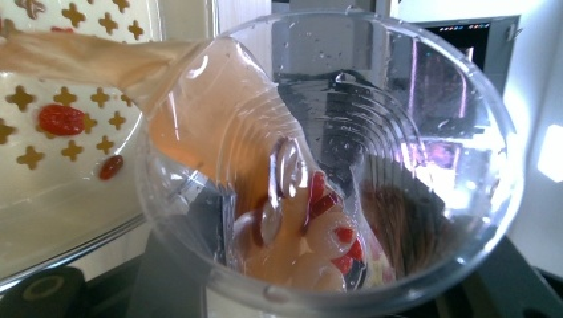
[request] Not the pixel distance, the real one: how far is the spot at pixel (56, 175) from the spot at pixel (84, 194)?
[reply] 1.1 cm
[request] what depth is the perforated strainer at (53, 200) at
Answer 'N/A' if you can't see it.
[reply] 10.1 cm
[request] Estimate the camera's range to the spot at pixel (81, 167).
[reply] 11.0 cm
